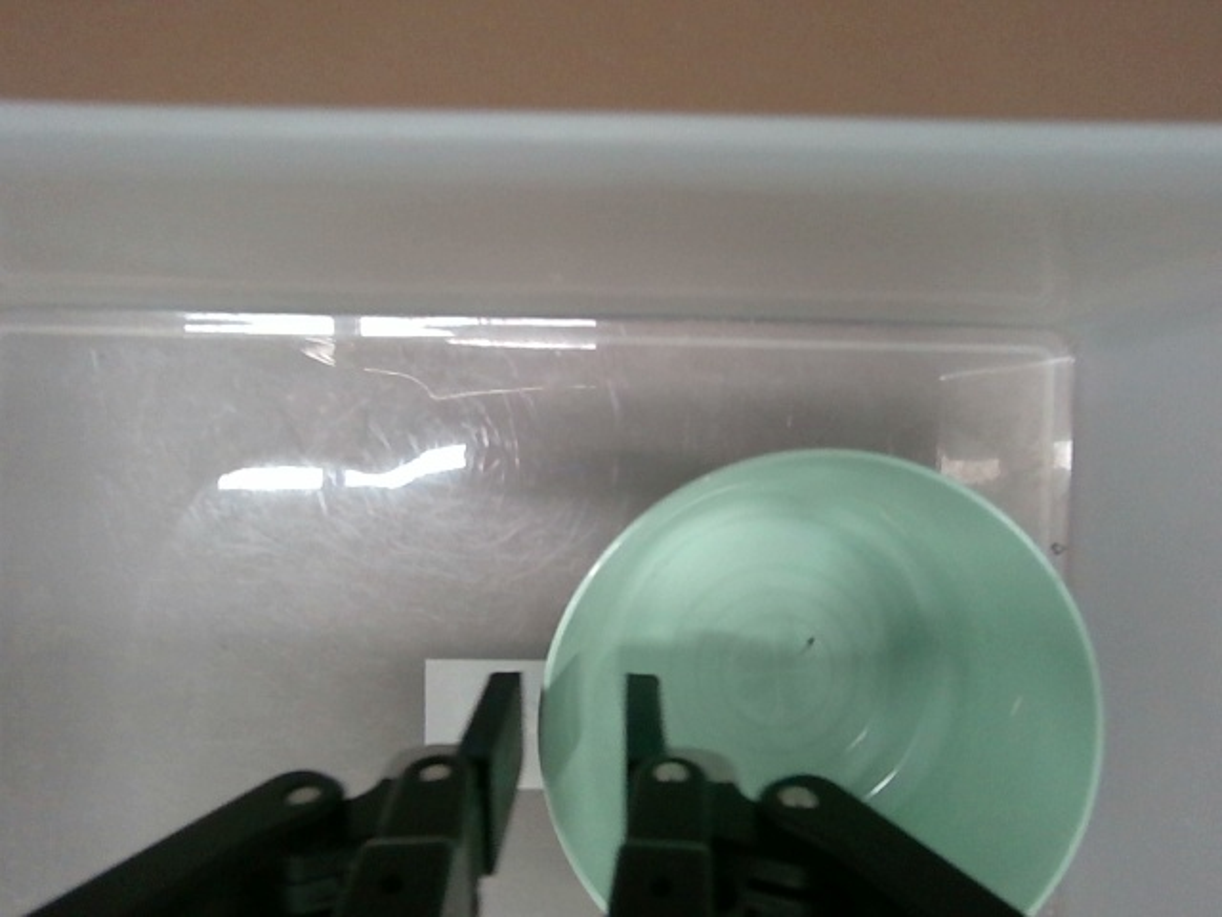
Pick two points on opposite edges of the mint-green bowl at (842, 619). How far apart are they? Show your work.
Real size: about 11.8 cm
Edge pixels: (545, 675), (1097, 684)
Size in the image = sqrt((1097 - 545)^2 + (684 - 675)^2) = 552 px
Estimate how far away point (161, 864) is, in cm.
9.5
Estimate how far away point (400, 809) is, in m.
0.107
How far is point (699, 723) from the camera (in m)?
0.201
